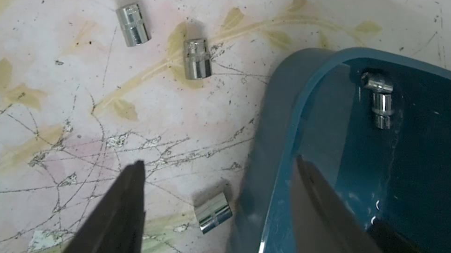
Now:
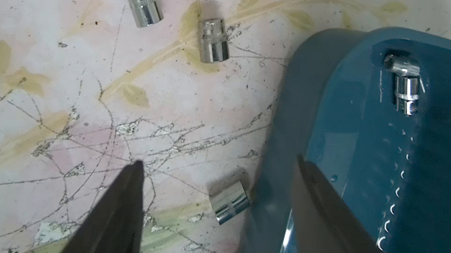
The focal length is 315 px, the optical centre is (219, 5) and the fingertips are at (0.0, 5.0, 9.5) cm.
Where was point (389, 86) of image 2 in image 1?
[366, 101]
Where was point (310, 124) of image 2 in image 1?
[290, 138]
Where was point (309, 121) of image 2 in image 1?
[288, 135]
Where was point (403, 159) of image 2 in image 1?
[381, 172]
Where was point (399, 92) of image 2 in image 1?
[375, 107]
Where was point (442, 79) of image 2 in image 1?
[414, 95]
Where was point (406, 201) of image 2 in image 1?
[385, 213]
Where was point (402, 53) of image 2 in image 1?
[378, 71]
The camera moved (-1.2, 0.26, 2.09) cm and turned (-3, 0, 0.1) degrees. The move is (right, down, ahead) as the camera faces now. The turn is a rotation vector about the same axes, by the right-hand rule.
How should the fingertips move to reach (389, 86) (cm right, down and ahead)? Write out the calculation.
Same point in image 1: (366, 101)
Lens distortion: small
Corrected for the turn = (366, 101) rotated by (3, 0, -0.1) degrees = (364, 83)
Disparity in x = 364 − 389 = -25 px
Pixels from centre = 364 − 219 = 145 px
Depth = (focal length × move right − pixels from centre × move ahead) ÷ disparity = (315 × (-1.2) − 145 × 2.09) ÷ (-25) = (-378 − 303.05) ÷ (-25) = -681.05 ÷ (-25) = 27.2 cm
Right of the camera ≈ 14.7 cm
Down from the camera ≈ 6.6 cm
From the fingertips = (right, down, depth) − fingertips = (14.7, 6.6, 27.2) − (0.0, 5.0, 9.5) = (14.7, 1.6, 17.7) cm
Would the fingertips close on that exact spot? no
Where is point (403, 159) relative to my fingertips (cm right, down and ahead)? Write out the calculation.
Same point in image 1: (381, 172)
Lens distortion: small
Corrected for the turn = (381, 172) rotated by (3, 0, -0.1) degrees = (377, 151)
Disparity in x = 377 − 403 = -26 px
Pixels from centre = 377 − 219 = 158 px
Depth = (focal length × move right − pixels from centre × move ahead) ÷ disparity = (315 × (-1.2) − 158 × 2.09) ÷ (-26) = (-378 − 330.22) ÷ (-26) = -708.22 ÷ (-26) = 27.2 cm
Right of the camera ≈ 16.0 cm
Down from the camera ≈ 12.5 cm
From the fingertips = (right, down, depth) − fingertips = (16.0, 12.5, 27.2) − (0.0, 5.0, 9.5) = (16.0, 7.5, 17.7) cm
Would the fingertips close on that exact spot? no
